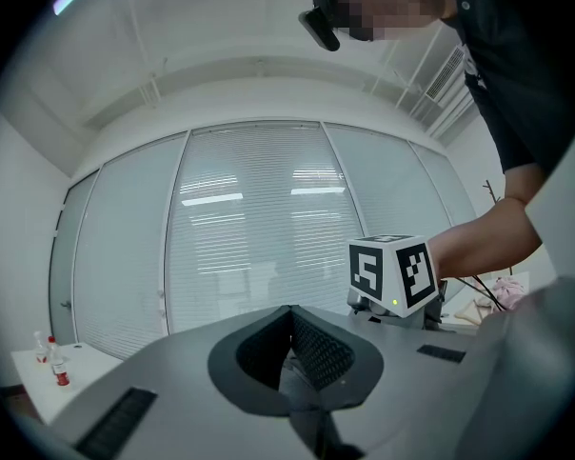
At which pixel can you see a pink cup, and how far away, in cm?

I don't see a pink cup.

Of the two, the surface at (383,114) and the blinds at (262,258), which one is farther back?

The surface at (383,114) is the farther one.

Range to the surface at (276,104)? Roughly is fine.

I'd say 114cm.

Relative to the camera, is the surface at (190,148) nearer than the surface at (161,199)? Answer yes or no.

no

